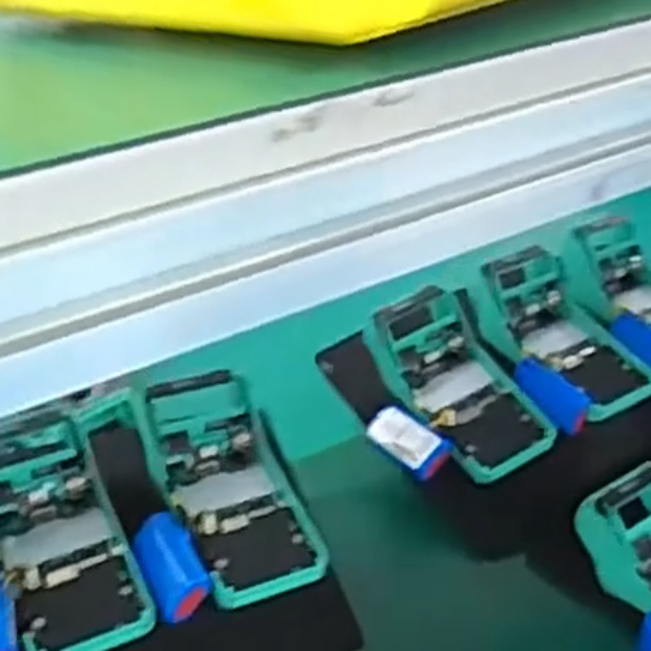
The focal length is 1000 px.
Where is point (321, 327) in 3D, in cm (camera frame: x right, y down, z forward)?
(-0.2, 0.3, 86.6)

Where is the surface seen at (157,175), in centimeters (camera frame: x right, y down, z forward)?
(-4.3, -3.8, 27.1)

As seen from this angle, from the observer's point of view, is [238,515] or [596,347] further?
[596,347]

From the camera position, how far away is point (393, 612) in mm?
689

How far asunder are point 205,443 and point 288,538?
93 mm

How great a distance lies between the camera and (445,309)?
83.3 cm

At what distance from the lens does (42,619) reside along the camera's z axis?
59.6 cm

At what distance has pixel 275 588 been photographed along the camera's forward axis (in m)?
0.620

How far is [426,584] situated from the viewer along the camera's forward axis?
710 millimetres

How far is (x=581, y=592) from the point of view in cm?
68.2

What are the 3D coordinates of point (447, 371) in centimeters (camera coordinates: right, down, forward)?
(10.2, 3.9, 82.7)

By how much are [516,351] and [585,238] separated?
0.144 m

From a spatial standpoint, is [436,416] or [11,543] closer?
[11,543]

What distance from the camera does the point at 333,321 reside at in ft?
2.844

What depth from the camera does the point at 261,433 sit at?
28.16 inches

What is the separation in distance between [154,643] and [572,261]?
490mm

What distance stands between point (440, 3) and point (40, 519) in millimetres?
476

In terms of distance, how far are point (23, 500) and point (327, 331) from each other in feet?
0.994

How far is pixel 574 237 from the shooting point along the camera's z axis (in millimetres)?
887

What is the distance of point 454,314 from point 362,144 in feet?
1.740

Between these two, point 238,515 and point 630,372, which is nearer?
point 238,515
